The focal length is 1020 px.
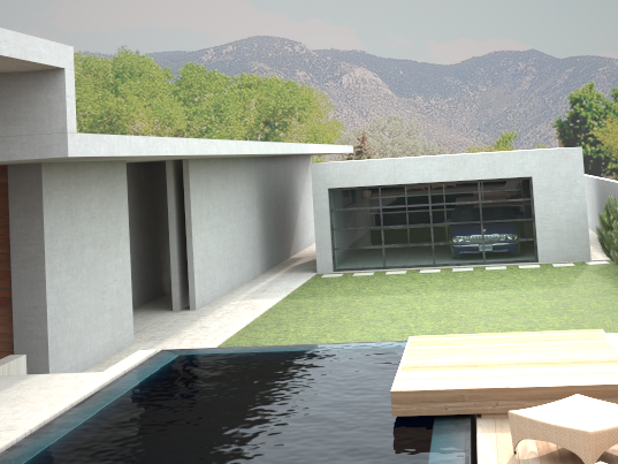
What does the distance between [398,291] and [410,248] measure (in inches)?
178

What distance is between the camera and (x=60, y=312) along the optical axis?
553 inches

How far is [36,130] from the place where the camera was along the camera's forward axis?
10.6 metres

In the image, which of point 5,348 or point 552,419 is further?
point 5,348

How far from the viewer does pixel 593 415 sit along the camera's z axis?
736cm

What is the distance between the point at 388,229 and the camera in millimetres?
26031

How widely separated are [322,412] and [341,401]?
1.33 feet

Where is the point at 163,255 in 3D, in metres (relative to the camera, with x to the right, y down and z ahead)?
(-3.29, 0.49, 23.53)

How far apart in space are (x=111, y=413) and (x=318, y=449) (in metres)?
2.44

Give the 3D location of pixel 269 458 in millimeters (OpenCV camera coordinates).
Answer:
(-284, 1644, 7840)

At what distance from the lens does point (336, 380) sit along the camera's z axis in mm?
10350

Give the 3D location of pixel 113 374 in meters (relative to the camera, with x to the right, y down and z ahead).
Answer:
(-2.10, 1.51, 11.34)

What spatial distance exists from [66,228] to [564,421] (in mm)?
8816

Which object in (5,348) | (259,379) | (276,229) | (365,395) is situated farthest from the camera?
(276,229)

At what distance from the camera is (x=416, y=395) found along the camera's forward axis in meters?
8.58

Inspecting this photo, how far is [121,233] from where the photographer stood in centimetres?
1645

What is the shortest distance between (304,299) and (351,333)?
4633 mm

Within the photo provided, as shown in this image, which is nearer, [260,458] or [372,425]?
[260,458]

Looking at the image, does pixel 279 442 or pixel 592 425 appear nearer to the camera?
pixel 592 425

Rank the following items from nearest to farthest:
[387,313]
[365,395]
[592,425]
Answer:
[592,425] < [365,395] < [387,313]

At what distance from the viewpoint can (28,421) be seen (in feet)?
31.1

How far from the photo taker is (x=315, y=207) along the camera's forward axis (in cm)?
2613

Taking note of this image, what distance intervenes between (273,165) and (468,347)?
1913 centimetres
